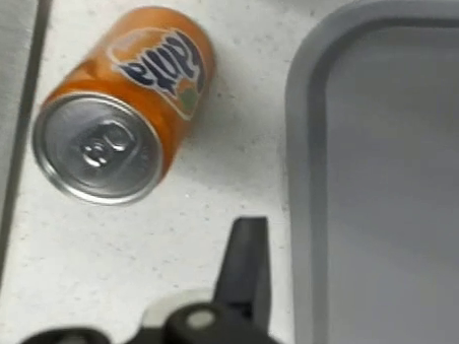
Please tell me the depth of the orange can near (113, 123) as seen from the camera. Somewhere near 11.6 inches.
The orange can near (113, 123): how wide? Maybe 2.1 inches.
